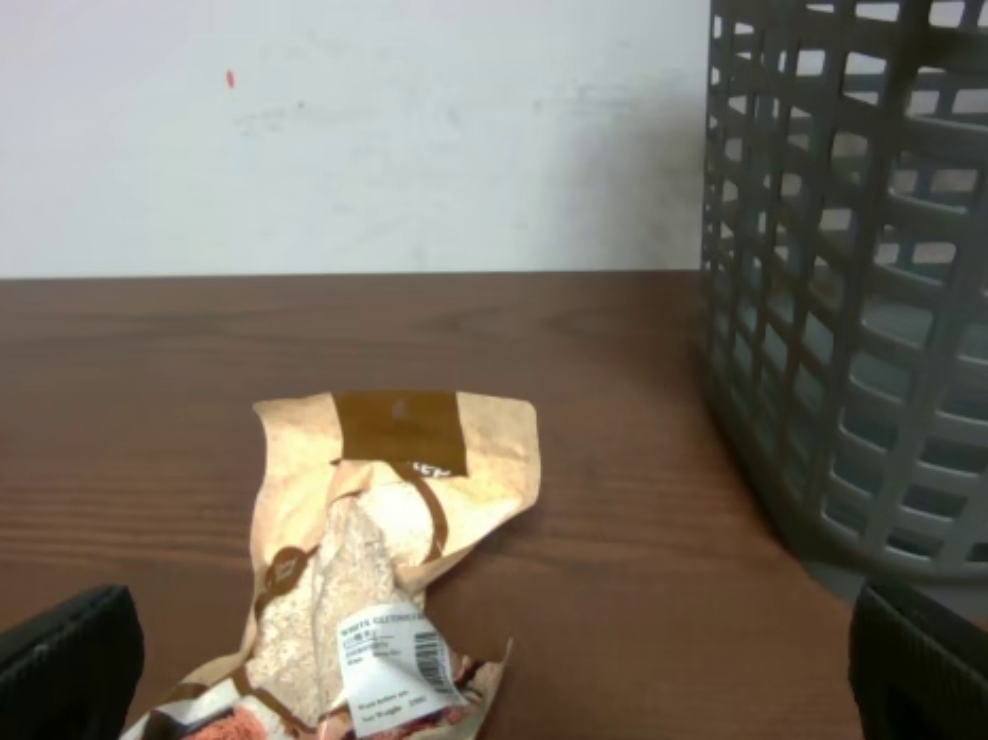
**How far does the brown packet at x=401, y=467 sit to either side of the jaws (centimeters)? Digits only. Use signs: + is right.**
-3.0

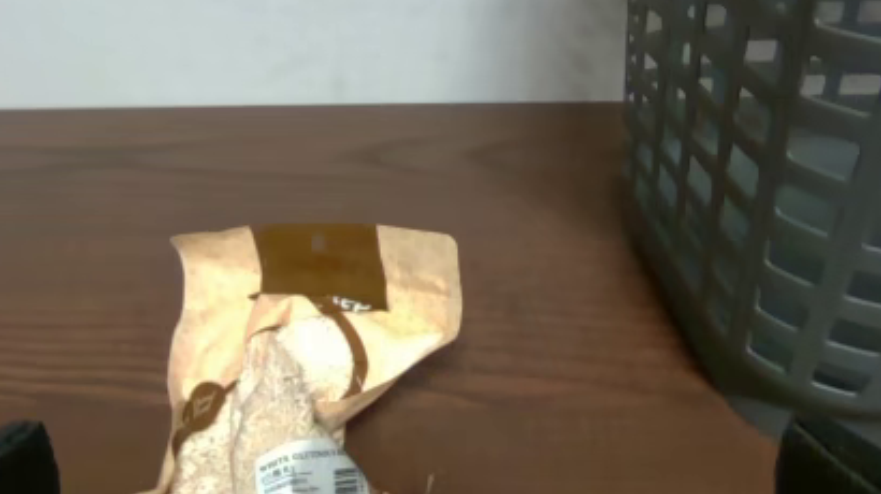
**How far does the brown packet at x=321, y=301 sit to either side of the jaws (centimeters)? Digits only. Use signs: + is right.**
-3.0

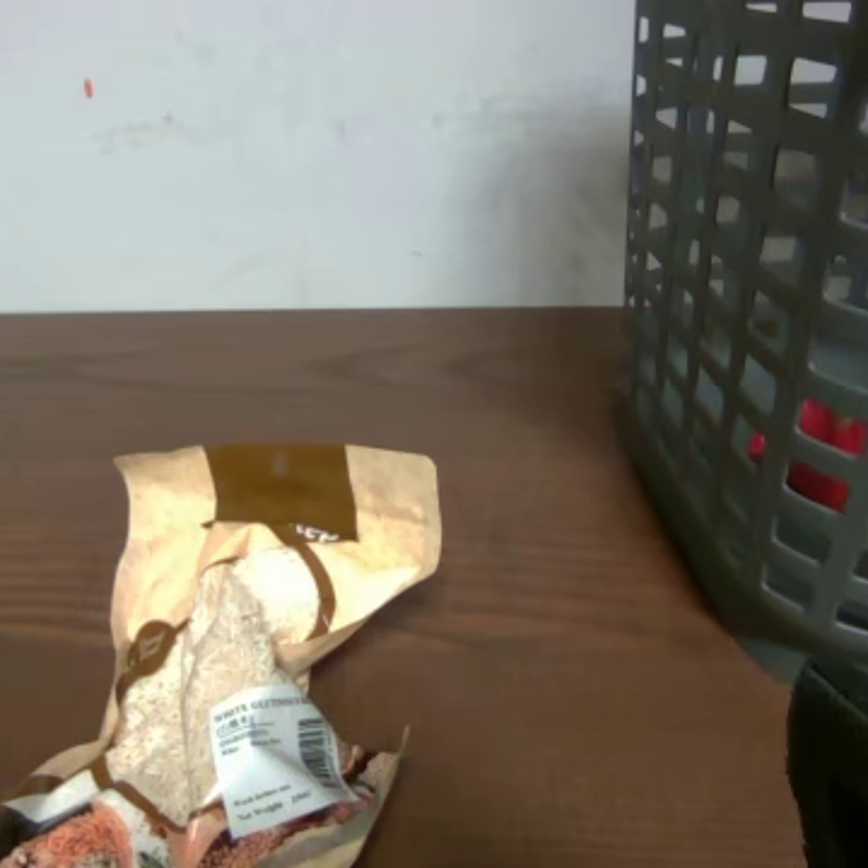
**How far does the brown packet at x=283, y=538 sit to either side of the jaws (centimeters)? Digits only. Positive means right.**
-2.8

